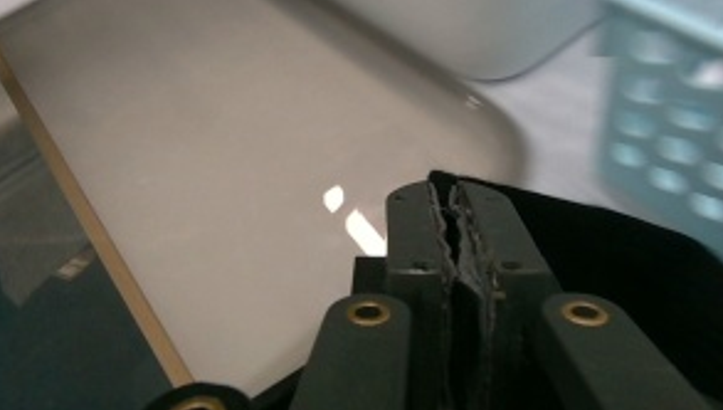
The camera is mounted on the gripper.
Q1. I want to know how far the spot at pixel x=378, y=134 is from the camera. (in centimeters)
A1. 22.9 cm

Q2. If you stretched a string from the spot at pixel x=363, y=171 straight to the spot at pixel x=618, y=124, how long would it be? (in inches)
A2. 3.8 in

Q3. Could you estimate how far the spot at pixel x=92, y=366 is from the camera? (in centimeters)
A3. 19.3 cm

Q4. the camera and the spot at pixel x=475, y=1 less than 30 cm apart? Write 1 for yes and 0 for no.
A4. 1

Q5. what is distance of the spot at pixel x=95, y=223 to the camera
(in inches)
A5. 9.2 in

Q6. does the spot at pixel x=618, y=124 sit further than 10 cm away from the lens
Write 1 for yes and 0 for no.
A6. 1

